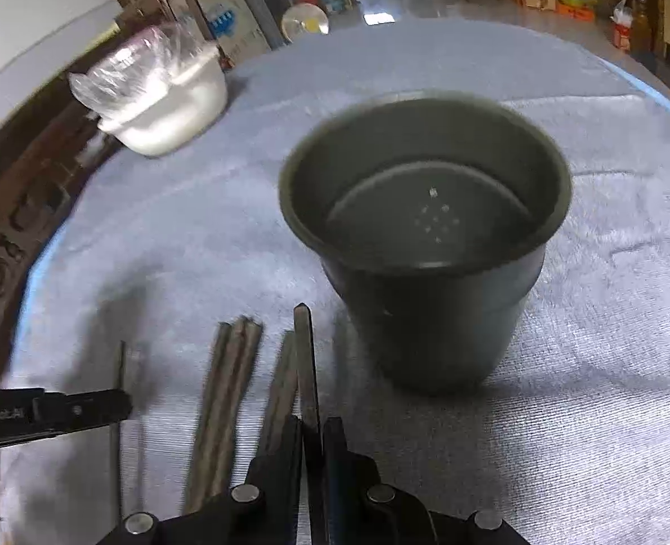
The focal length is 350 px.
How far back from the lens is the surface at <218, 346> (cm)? 18.7
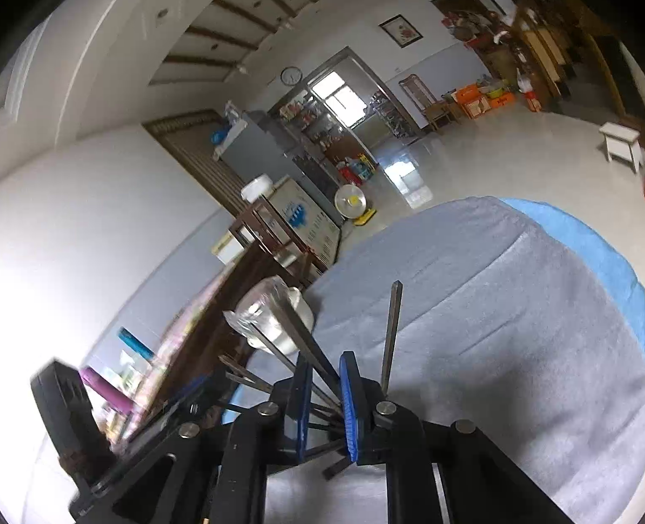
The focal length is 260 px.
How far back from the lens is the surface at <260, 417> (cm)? 7.0
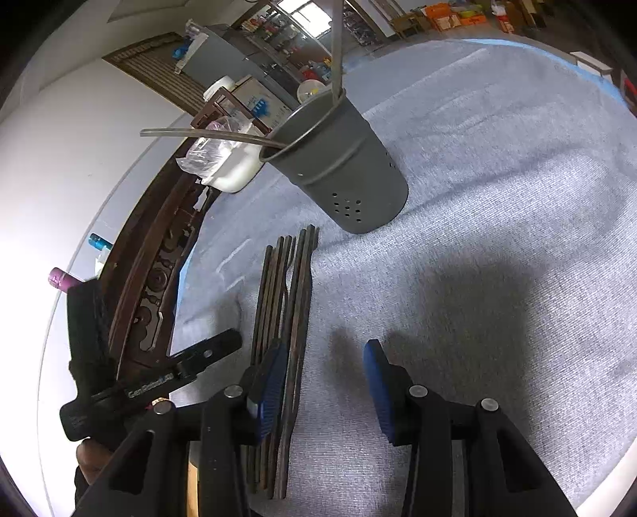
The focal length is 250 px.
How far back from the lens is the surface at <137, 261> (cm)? 46.5
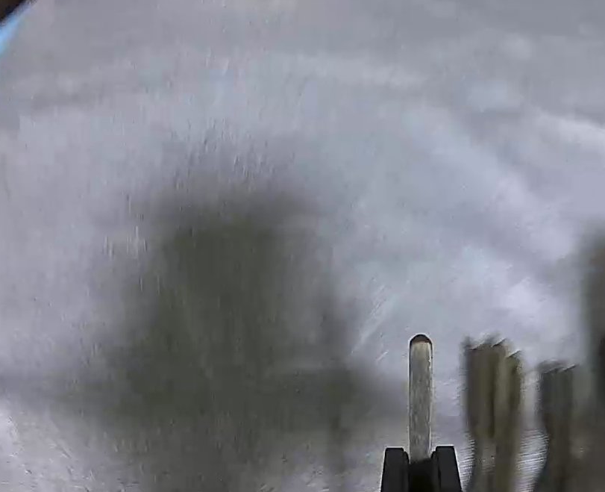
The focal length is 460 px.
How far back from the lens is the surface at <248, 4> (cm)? 29.5
